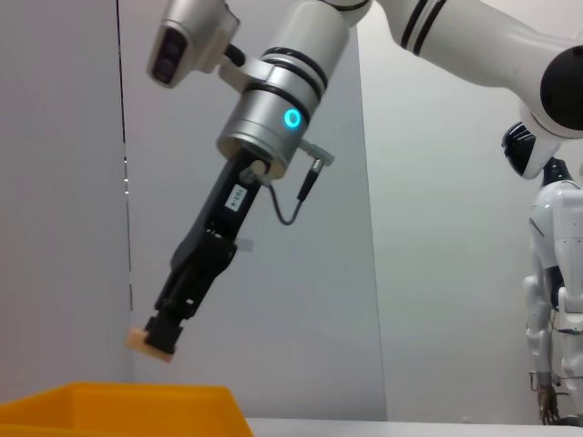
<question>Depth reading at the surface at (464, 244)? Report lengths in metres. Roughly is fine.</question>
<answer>2.4 metres</answer>
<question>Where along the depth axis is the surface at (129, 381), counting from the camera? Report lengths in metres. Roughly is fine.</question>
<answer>0.9 metres</answer>
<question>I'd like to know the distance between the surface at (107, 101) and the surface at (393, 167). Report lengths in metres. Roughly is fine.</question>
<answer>1.8 metres</answer>
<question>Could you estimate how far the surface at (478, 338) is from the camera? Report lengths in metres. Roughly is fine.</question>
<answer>2.4 metres</answer>
